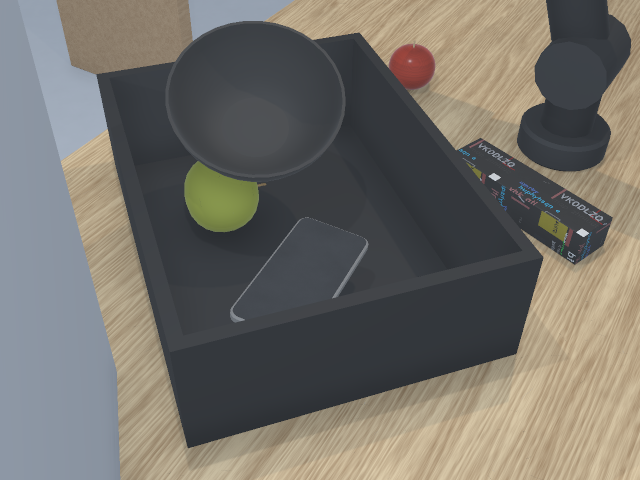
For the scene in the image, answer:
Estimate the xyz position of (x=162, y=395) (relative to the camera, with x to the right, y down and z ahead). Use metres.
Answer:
(-0.134, 0.133, 0.656)

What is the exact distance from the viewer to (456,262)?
2.443ft

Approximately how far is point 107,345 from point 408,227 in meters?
0.34

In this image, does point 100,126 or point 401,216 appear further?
point 100,126

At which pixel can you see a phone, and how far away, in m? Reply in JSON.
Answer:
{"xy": [302, 270], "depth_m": 0.690}

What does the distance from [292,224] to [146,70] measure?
227mm

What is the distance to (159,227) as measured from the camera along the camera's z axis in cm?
81.2

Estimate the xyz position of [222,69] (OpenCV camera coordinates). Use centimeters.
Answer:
(-9.9, -17.3, 78.3)

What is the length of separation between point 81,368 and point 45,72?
2079 mm

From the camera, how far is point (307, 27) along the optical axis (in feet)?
3.79

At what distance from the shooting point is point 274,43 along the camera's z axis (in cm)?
77.6

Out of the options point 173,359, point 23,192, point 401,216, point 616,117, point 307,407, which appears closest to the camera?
point 23,192

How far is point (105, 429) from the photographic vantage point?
1.820 feet

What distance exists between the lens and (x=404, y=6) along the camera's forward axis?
1.21m

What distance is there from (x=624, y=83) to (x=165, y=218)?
0.65 meters

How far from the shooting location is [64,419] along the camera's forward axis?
408mm

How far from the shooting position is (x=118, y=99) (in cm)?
83.1

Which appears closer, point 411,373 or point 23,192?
point 23,192
